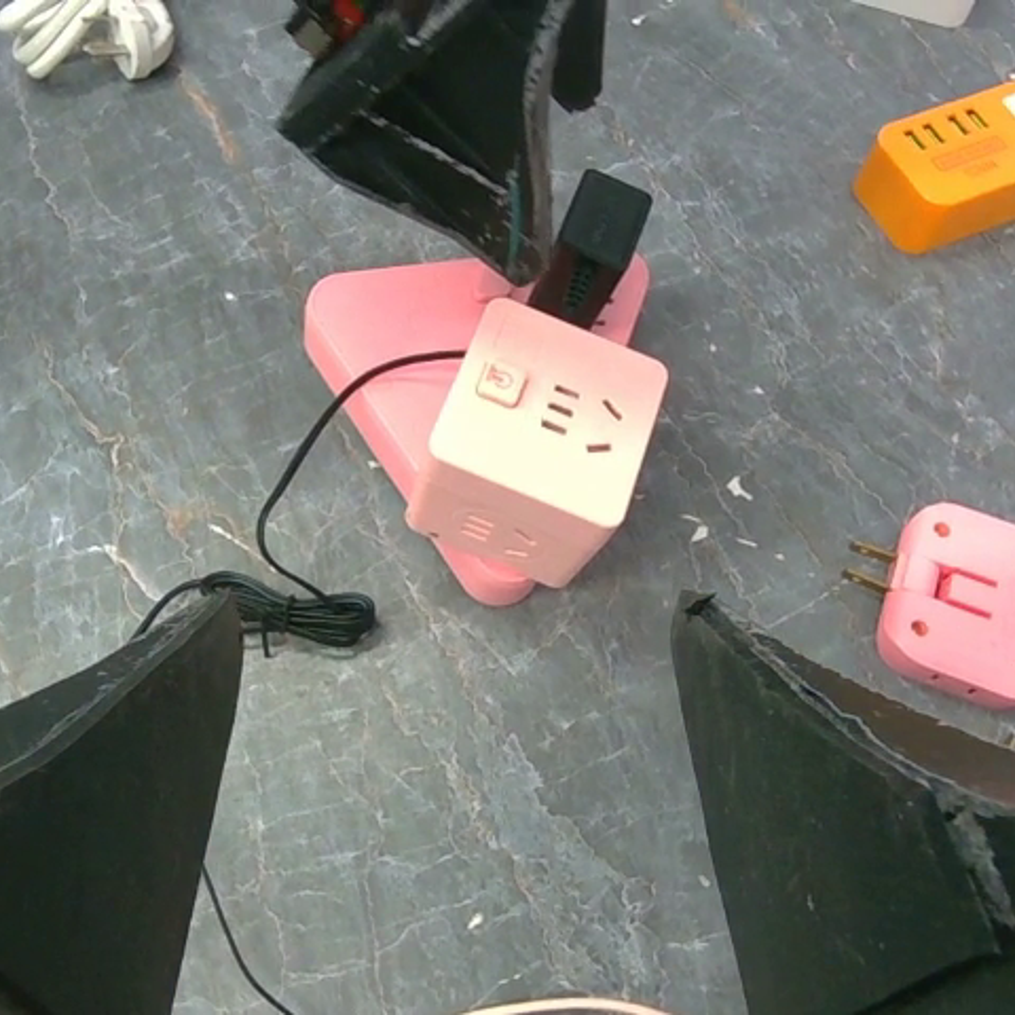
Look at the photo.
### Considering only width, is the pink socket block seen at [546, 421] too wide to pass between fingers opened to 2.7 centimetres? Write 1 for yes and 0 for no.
1

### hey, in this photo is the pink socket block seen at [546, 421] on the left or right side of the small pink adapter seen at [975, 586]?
left

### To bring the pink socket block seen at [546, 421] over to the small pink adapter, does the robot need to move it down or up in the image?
down

